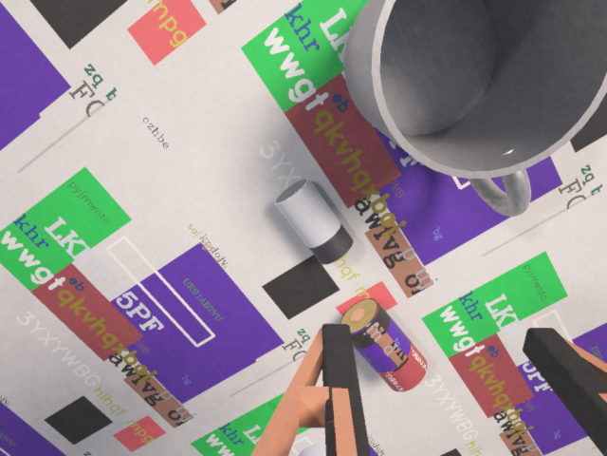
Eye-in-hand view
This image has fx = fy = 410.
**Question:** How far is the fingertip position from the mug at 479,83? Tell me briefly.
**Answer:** I'd put it at 18.9 cm.

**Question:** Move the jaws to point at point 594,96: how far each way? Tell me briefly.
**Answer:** That's 7.4 cm right and 5.3 cm up.

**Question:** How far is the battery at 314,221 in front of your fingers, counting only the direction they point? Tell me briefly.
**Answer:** About 14.5 cm, forward only.

